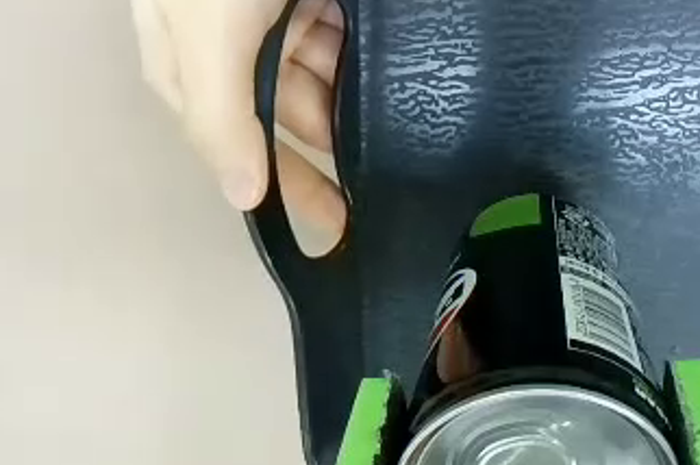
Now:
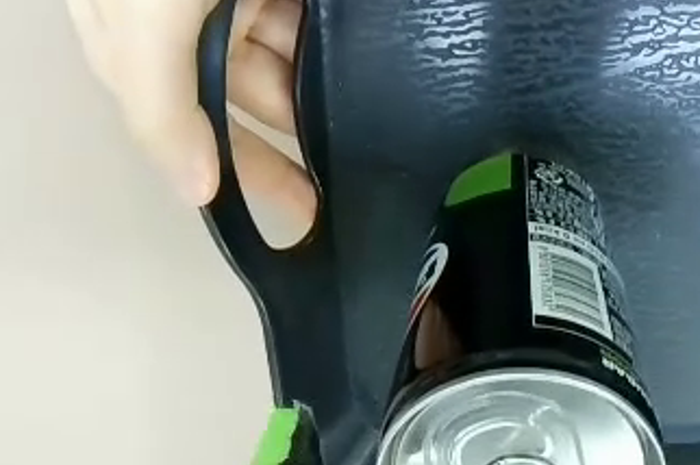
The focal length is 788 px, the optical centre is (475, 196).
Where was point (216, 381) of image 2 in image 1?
[228, 383]
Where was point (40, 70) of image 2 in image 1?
[75, 76]
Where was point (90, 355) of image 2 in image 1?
[105, 354]
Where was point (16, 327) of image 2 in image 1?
[33, 323]
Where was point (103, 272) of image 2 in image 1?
[124, 273]
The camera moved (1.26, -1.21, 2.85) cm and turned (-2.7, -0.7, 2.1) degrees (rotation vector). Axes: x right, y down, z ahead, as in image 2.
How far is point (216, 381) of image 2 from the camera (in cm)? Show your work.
Same point in image 1: (228, 383)
Lens distortion: too large to triangulate
Depth by eye ≈ 49.0 cm
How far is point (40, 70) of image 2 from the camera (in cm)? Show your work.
Same point in image 1: (75, 76)
Lens distortion: too large to triangulate
Depth by eye ≈ 42.2 cm
